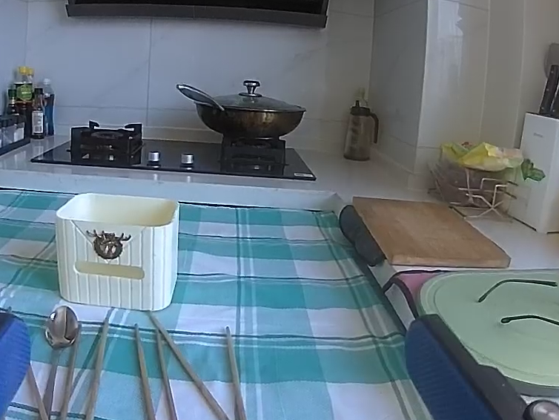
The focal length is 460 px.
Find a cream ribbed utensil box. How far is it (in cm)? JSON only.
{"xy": [118, 244], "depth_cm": 57.9}
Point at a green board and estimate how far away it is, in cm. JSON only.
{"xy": [542, 358], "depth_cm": 35.7}
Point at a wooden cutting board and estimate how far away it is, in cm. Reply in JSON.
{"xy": [414, 234], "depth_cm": 71.6}
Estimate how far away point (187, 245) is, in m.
0.833
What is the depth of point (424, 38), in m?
1.053
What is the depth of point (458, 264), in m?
0.611
